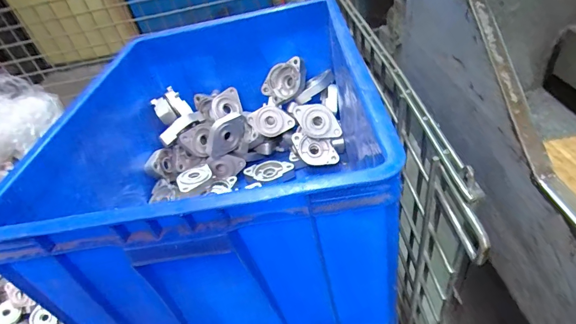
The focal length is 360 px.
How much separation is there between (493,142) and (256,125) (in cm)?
52.0

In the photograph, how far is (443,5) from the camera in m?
0.39

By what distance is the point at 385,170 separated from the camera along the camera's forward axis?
284 mm

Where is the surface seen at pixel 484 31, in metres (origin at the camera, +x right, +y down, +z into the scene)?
(0.185, -0.123, 0.336)

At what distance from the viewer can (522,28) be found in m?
0.56

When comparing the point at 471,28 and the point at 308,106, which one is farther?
the point at 308,106

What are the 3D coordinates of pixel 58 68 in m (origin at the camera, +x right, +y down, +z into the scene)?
(-0.771, -0.314, 1.200)

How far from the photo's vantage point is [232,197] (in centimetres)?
29.0

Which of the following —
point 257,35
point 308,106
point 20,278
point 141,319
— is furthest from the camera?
point 257,35

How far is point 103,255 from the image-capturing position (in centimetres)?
33.6

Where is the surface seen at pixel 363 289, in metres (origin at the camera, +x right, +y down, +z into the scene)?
(0.086, 0.144, 0.403)

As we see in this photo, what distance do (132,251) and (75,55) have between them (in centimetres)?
111.0

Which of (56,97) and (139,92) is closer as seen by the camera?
(139,92)

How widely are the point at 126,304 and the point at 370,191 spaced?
0.30 metres

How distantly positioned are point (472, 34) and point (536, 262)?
0.22 metres

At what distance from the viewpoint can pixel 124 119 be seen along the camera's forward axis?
66.5 centimetres

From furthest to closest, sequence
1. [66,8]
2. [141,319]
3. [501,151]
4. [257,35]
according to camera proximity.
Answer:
[66,8] > [257,35] > [141,319] > [501,151]

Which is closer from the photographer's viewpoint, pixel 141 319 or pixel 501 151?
pixel 501 151

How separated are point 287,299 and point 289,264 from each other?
0.07 metres

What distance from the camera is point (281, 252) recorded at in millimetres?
358

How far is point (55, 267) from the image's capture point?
13.81 inches

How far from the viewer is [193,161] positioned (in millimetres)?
736

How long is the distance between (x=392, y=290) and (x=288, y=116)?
44.7cm
